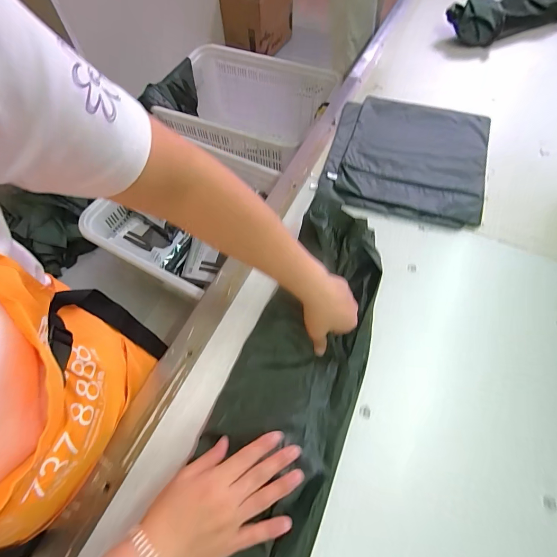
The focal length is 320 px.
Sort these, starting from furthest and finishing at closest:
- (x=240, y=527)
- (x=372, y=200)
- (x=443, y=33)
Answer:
1. (x=443, y=33)
2. (x=372, y=200)
3. (x=240, y=527)

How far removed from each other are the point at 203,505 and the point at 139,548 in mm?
57

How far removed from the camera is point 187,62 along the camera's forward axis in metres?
1.57

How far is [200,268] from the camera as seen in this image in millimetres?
1134

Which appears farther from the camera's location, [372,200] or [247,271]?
[372,200]

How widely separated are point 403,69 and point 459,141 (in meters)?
0.37

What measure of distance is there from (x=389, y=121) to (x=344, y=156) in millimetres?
149

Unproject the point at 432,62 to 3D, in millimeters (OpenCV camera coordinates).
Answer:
(420, -593, 873)

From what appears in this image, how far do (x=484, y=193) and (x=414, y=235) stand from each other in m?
0.15

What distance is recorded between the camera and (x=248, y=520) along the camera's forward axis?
0.990 ft

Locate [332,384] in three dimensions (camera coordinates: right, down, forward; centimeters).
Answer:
(7.1, 14.0, 42.5)

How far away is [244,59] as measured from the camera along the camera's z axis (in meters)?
1.58

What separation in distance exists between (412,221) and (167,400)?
49.5 cm

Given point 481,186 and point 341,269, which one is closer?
point 341,269

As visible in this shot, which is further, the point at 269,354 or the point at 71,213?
the point at 71,213

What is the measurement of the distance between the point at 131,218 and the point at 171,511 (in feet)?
3.66

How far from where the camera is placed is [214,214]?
303mm

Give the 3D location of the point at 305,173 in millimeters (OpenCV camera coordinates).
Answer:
(54, -211, 632)

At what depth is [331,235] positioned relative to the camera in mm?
474

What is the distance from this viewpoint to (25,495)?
27.7 cm

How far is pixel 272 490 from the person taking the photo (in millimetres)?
309

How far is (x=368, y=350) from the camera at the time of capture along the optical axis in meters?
0.45

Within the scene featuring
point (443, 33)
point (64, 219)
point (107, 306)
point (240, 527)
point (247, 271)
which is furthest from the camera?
point (64, 219)
